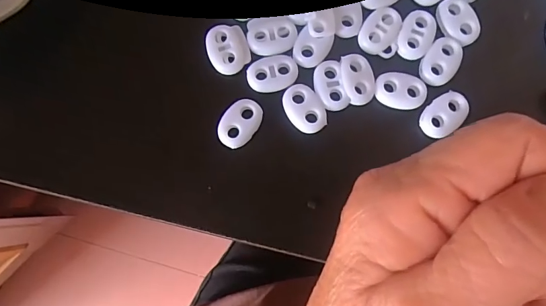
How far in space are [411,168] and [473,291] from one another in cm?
3.5

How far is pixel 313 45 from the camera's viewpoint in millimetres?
181

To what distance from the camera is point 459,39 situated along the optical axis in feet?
0.592

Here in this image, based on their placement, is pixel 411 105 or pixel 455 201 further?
pixel 411 105

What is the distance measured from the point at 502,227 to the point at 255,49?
12.5 cm

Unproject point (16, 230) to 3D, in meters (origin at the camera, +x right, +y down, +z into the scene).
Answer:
(-0.428, 0.130, 0.681)

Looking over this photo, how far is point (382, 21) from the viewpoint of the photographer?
18.2cm

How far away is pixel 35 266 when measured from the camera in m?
0.865

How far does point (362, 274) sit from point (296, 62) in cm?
10.5

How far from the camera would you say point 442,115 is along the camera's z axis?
0.176 meters

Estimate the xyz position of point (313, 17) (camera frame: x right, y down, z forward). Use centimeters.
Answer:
(1.8, -5.9, 17.8)

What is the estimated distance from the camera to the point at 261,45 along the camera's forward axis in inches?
7.17

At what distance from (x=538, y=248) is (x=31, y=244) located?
0.857m

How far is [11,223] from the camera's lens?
2.166ft

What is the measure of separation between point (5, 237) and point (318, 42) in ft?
2.270

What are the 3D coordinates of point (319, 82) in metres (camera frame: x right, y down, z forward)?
(0.020, -0.031, 0.179)

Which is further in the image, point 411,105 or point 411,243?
point 411,105

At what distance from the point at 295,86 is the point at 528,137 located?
96 millimetres

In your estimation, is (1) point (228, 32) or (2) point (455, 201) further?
(1) point (228, 32)

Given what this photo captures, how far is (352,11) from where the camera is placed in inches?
7.20

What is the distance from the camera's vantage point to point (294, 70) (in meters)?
0.181
